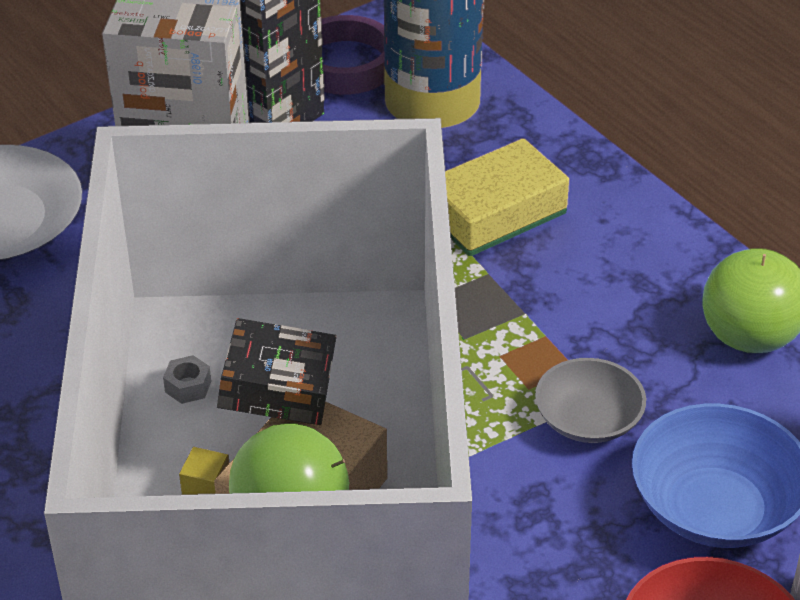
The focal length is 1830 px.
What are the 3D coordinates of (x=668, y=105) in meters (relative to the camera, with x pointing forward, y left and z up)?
(2.691, -0.394, 0.285)

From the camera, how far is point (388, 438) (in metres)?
1.383

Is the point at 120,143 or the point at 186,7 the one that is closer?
the point at 120,143

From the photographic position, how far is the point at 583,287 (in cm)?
150.8

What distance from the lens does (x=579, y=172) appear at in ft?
5.302

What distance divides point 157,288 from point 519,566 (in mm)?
394

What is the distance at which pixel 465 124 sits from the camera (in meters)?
1.666

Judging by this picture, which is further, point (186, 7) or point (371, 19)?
point (371, 19)

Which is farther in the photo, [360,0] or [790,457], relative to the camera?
[360,0]

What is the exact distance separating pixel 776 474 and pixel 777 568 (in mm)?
76

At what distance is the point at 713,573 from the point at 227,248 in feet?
1.536

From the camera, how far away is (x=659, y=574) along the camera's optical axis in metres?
1.246

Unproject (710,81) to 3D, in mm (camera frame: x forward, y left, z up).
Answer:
(2733, -462, 325)

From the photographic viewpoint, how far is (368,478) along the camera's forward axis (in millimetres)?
1319

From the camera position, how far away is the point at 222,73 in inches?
58.45

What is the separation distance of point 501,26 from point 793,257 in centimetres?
64.9

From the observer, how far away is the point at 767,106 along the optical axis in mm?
2688

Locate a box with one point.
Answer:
[277, 371]

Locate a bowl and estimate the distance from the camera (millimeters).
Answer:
(590,399), 1410 millimeters
